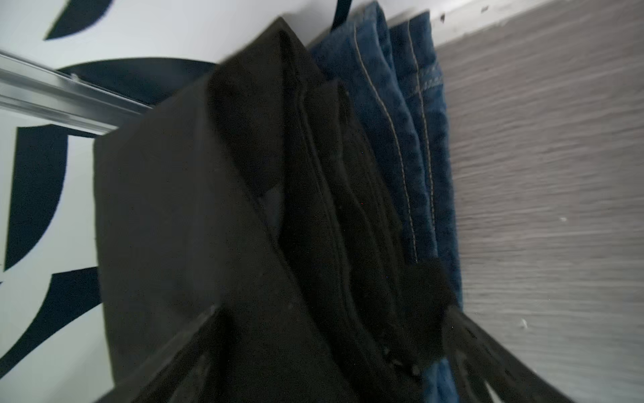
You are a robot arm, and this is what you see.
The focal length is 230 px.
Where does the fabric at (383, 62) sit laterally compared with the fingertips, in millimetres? Right by 31 millimetres.
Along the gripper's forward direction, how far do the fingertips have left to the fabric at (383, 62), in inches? 3.2 inches.
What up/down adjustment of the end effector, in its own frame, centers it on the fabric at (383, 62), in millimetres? Up by 93 millimetres.
